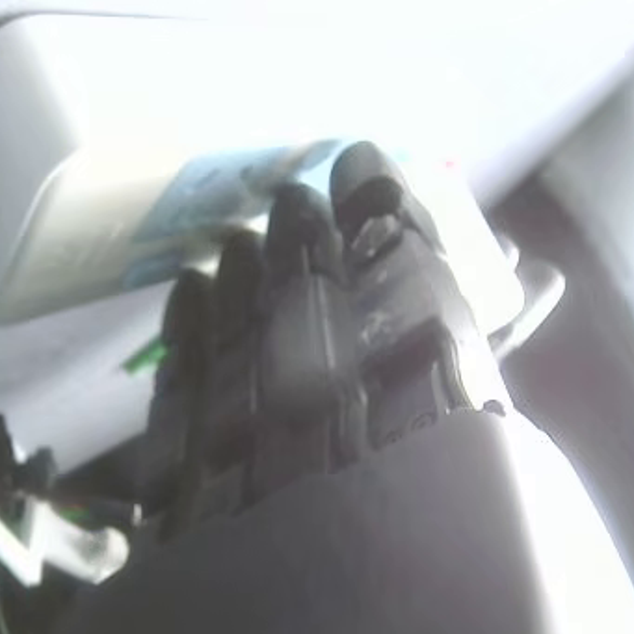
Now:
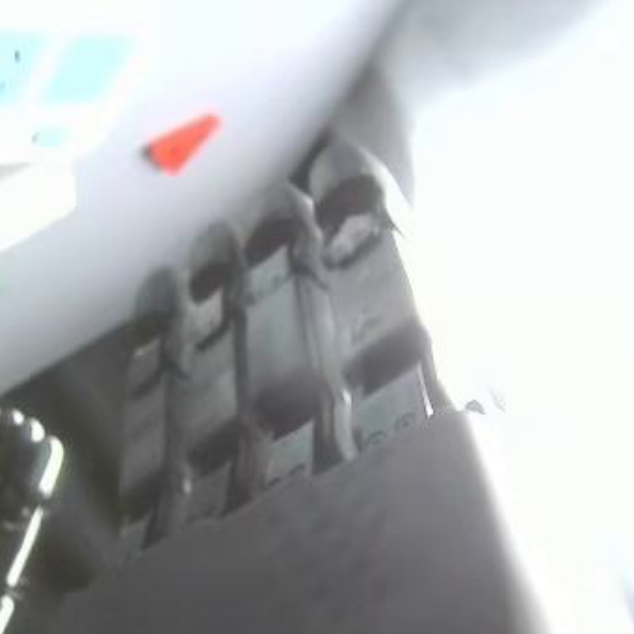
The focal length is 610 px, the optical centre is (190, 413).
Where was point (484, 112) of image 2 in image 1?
out of view
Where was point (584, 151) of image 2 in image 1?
out of view
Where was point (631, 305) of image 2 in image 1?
out of view
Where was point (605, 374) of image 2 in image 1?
out of view
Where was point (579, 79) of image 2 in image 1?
out of view
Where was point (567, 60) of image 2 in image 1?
out of view
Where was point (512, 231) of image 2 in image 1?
out of view
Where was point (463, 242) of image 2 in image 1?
out of view
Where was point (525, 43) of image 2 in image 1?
out of view
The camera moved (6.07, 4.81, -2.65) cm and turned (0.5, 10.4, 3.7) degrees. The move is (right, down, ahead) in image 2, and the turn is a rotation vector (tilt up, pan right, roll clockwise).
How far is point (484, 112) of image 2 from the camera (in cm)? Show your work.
Same point in image 1: out of view, so can't triangulate
Depth by eye: about 48.1 cm
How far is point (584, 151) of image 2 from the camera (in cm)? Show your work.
Same point in image 1: out of view, so can't triangulate
Depth by eye: about 45.4 cm
